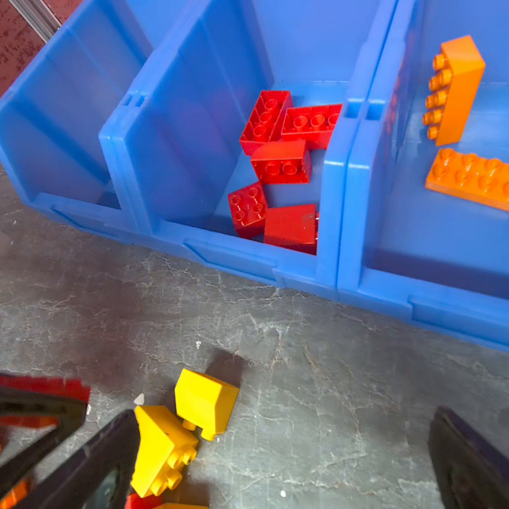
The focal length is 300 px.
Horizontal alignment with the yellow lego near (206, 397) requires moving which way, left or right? left
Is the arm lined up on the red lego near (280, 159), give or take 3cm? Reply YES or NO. NO
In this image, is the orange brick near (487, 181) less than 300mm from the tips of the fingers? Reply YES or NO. YES
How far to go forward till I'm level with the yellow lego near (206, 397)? I'd say 2.8in.
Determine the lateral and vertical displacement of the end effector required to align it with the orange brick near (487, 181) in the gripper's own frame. Go 6.0in right and 1.4in up.
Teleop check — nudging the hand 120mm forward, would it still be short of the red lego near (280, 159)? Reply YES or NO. YES
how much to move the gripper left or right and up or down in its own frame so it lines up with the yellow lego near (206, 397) Move the gripper 1.8in left and 2.9in down.
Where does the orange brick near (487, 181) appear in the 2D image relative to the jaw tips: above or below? In the 2D image, the orange brick near (487, 181) is above the jaw tips.
